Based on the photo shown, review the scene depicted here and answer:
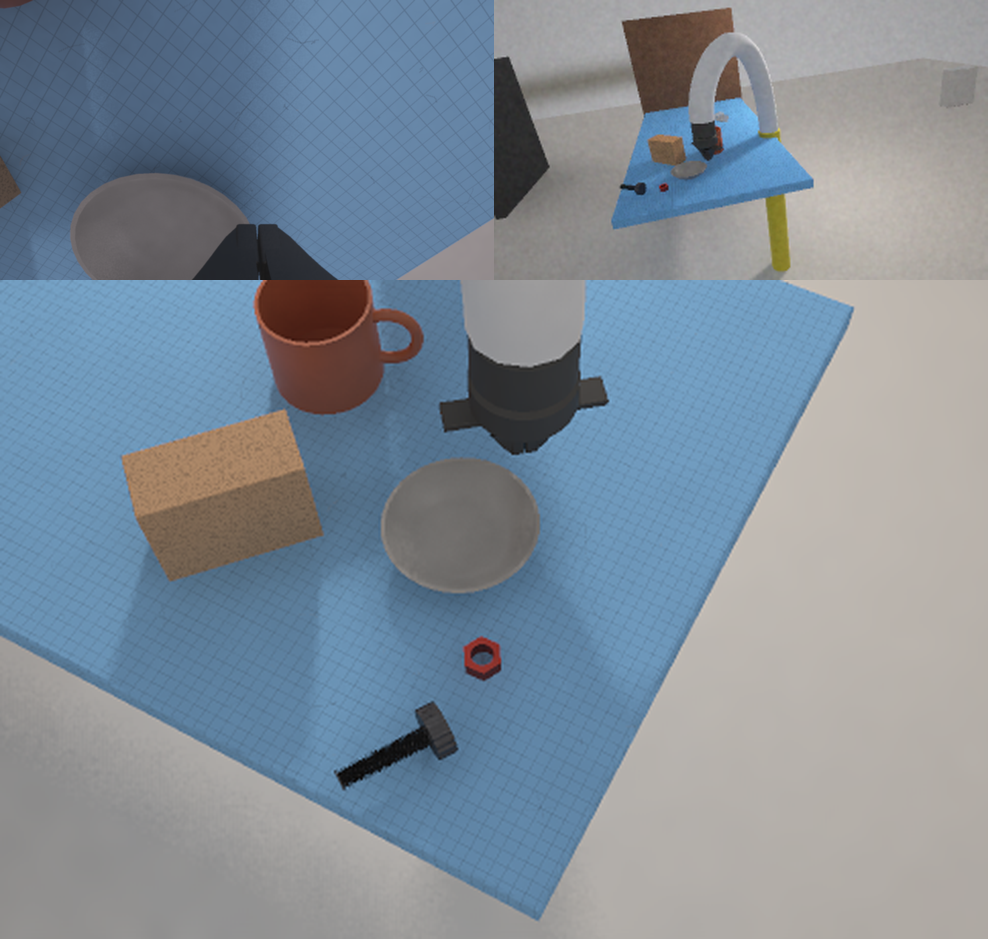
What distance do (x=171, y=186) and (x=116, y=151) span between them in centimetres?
4.2

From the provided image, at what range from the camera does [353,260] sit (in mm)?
204

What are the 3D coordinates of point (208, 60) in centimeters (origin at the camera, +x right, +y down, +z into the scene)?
(-2.2, -4.4, 13.9)

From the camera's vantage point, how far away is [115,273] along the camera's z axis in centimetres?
18.0

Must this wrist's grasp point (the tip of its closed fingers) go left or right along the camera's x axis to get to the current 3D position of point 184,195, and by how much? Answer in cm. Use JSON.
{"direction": "left", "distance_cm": 4.7}

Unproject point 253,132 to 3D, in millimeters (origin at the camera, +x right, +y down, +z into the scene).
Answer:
(4, -5, 157)

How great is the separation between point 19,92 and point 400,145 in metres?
0.234

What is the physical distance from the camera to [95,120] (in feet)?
0.498

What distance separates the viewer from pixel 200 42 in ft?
0.443

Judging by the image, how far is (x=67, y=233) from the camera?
0.614 ft

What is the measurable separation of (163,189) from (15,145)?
0.096 meters

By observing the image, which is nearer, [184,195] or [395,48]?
[395,48]

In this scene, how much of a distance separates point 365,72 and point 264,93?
5.9 cm

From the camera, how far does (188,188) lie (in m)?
0.164

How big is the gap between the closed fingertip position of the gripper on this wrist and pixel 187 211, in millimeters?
71

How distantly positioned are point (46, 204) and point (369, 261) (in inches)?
9.82

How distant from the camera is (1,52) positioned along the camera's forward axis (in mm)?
135

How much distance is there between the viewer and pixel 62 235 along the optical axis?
0.188 meters

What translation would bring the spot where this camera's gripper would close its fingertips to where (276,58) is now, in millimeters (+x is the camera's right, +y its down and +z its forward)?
(12, -93, 16)

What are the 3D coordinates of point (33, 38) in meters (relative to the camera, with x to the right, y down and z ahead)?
(-0.113, -0.054, 0.133)

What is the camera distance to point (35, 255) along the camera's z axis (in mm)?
196

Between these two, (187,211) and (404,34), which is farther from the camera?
(187,211)

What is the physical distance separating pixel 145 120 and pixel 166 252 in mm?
105
